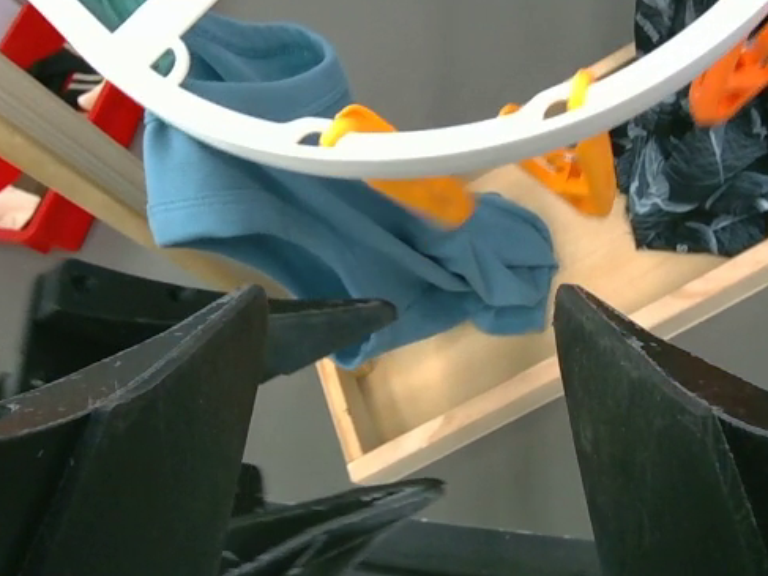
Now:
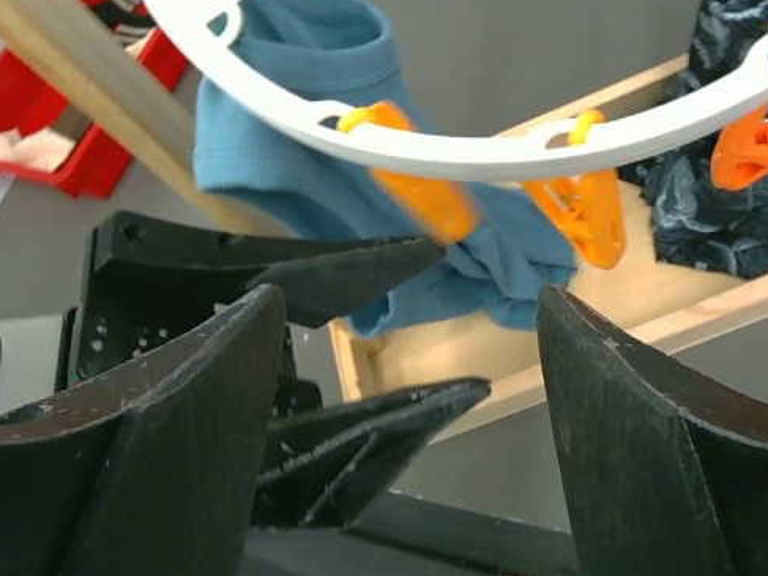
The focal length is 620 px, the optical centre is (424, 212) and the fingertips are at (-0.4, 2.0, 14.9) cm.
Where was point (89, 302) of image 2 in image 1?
[29, 354]
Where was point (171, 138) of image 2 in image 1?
[128, 194]
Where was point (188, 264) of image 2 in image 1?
[135, 317]
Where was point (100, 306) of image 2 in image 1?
[40, 360]
